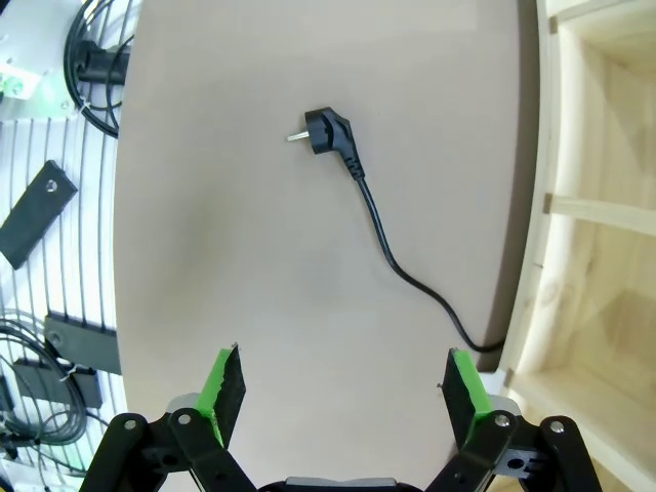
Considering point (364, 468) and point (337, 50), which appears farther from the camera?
point (364, 468)

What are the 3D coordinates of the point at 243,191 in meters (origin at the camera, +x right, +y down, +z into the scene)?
(-0.073, -0.054, 0.309)

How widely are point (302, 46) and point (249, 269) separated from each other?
0.21 metres

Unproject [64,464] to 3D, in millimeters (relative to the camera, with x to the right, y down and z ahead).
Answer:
(-465, 370, 450)

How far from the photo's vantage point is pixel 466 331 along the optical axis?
1.294ft

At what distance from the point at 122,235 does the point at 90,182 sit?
0.18 meters

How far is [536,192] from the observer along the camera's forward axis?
0.33m

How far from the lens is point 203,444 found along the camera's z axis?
0.08 m

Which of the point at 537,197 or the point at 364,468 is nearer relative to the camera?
the point at 537,197

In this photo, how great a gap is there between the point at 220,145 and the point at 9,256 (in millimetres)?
363

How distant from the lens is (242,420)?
1.158 feet

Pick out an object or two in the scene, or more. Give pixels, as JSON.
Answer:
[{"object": "cable", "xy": [382, 234]}]

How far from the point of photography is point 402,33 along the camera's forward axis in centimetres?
31.0

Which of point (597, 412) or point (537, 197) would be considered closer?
point (597, 412)

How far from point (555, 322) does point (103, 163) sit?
558 mm

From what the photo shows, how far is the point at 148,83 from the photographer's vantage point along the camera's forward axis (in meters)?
0.27

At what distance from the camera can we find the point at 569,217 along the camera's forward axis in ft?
1.03

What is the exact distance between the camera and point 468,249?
1.219 feet
